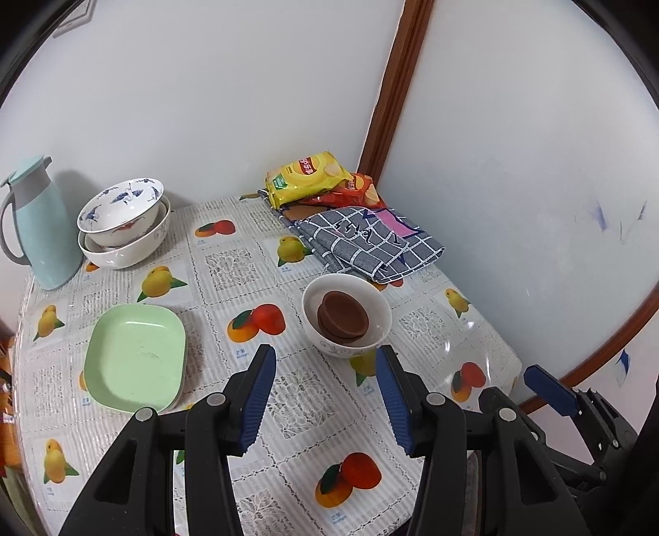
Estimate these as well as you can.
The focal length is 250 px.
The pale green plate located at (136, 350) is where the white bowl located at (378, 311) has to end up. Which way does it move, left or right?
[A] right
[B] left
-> B
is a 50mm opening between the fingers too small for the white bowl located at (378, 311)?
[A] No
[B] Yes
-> B
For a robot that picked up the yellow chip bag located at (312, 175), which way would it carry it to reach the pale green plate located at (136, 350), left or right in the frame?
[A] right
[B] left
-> B
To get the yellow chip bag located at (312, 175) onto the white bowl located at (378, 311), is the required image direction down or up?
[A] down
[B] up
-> A
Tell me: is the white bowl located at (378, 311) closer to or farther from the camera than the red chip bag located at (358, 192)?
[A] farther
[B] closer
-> B
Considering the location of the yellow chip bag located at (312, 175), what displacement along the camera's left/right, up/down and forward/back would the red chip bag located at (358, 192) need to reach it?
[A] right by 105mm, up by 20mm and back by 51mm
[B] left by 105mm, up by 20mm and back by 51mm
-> B
